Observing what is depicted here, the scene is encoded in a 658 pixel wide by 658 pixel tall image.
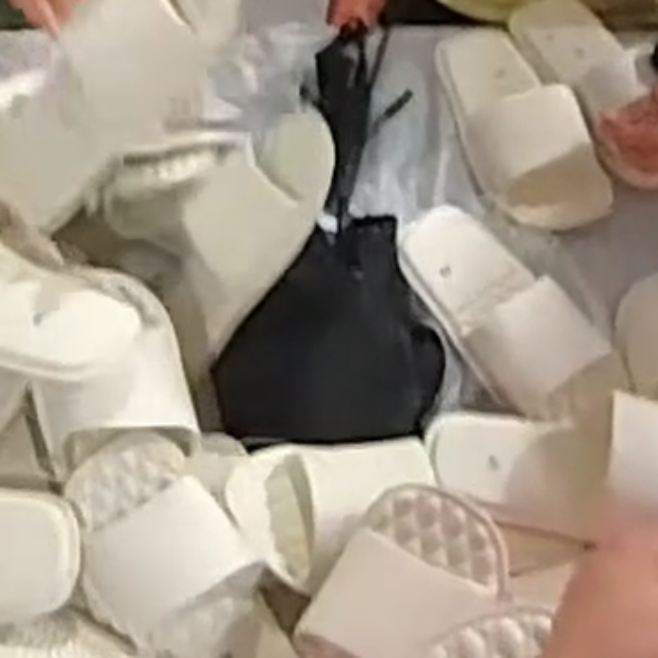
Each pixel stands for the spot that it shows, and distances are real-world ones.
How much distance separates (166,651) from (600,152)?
0.543 meters

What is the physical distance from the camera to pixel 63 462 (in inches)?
32.15

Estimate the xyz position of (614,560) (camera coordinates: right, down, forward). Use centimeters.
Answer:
(11.9, 9.7, 53.4)

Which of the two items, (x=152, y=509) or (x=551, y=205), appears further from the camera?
(x=551, y=205)

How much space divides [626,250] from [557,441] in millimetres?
225

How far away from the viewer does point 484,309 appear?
985 millimetres

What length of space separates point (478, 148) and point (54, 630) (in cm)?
53.2

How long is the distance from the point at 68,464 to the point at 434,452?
0.832ft

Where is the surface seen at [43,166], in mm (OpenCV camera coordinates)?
(-186, -106, 858)

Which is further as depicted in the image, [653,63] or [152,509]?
[653,63]

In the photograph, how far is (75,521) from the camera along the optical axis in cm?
78.4

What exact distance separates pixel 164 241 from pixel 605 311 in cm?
35.1

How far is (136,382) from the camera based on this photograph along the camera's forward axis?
818 millimetres

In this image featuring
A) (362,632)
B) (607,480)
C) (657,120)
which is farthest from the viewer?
(657,120)

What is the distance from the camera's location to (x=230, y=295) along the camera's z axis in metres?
0.914

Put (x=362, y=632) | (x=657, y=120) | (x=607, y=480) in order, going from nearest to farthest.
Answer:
(x=362, y=632) → (x=607, y=480) → (x=657, y=120)

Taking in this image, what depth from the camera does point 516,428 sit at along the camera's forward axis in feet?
2.993

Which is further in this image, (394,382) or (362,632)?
(394,382)

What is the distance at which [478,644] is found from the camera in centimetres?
60.7

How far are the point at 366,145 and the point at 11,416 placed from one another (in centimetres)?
43.1

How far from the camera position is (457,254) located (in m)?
1.024

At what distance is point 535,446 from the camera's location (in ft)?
2.974

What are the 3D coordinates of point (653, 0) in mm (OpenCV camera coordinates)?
(335, -337, 1354)
